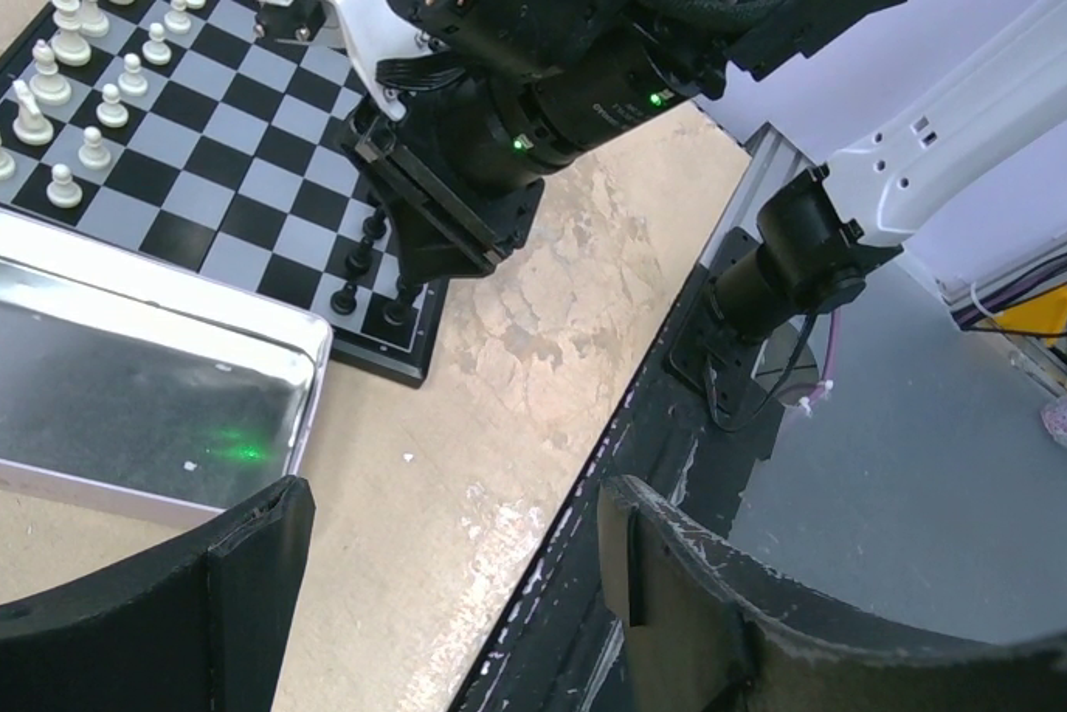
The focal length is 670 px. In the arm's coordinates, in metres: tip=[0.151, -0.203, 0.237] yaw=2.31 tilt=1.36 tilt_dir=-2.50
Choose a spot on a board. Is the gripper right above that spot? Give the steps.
Board: pixel (230, 193)
Spot straight below the gripper: (296, 631)
Gap right in the picture ~ -0.079 m
Gap up in the picture ~ 0.241 m
Picture right, in the arm's axes = (cos(yaw), sin(yaw)) = (cos(2.31), sin(2.31)) = (-0.674, 0.739)
Picture up, in the arm's axes = (-sin(yaw), cos(yaw)) = (-0.739, -0.674)
Move = gap right * picture right + gap up * picture up = -0.079 * (-0.674, 0.739) + 0.241 * (-0.739, -0.674) = (-0.125, -0.221) m
Target = tip + move = (0.151, -0.203) + (-0.125, -0.221) = (0.026, -0.424) m
Length of the move = sqrt((-0.125)**2 + (-0.221)**2) = 0.254 m
Lined up (within 0.02 m)? 0.254 >= 0.02, so no
